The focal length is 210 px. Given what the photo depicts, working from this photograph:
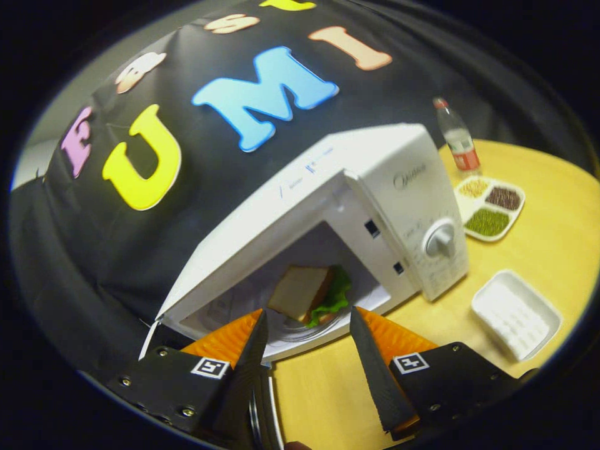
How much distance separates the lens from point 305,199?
16.7 centimetres

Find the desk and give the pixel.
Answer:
(552,250)

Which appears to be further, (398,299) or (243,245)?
(398,299)

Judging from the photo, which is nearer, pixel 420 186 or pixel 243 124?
pixel 420 186

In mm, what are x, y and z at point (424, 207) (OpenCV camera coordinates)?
(111, -18, 153)

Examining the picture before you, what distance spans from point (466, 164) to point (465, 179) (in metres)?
0.05

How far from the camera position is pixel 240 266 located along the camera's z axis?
190 mm

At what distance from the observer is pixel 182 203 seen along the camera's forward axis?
1.699ft

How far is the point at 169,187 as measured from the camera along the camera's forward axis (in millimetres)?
488

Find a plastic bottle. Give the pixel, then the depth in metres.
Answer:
[457,143], 0.283 metres

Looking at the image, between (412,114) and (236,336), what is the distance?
73.9 centimetres

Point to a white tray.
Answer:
(515, 314)

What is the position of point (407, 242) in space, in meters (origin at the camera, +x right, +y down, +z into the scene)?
(0.100, 0.018, 0.167)

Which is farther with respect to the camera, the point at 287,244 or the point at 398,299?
the point at 398,299

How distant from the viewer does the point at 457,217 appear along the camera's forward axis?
0.17 metres

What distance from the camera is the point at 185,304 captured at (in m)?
0.21

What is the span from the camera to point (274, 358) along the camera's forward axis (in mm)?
307

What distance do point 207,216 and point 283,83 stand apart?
1.640 feet

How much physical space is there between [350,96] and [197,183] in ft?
1.75

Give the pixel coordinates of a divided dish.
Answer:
(490,207)

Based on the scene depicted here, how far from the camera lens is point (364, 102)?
46.9 cm
